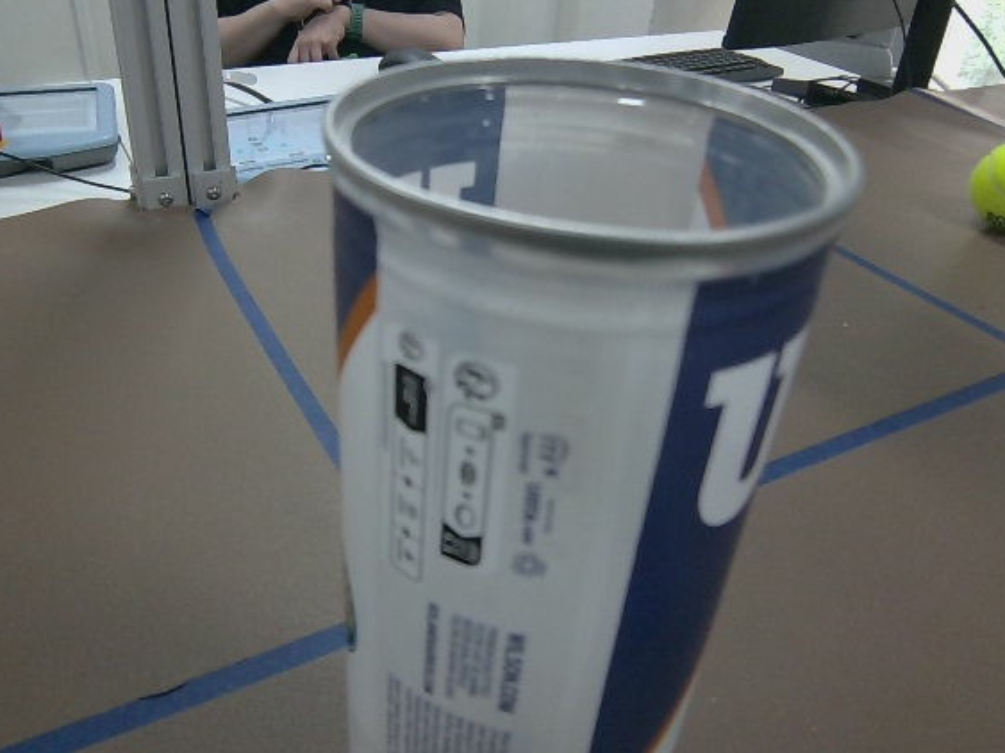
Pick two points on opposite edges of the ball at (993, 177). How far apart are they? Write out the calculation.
Actual size ≈ 5.7 cm
Opposite edges: (993, 150), (993, 227)
Apparent size = 227 - 150 = 77 px
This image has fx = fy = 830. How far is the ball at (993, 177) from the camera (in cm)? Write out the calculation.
Depth = focal length · actual size / apparent size = 830 · 5.7 / 77 = 61.4 cm
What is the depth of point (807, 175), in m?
0.120
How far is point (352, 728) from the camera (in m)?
0.174
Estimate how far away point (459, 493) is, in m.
0.115
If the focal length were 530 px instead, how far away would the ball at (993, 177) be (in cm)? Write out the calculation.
Depth = focal length · actual size / apparent size = 530 · 5.7 / 77 = 39.2 cm
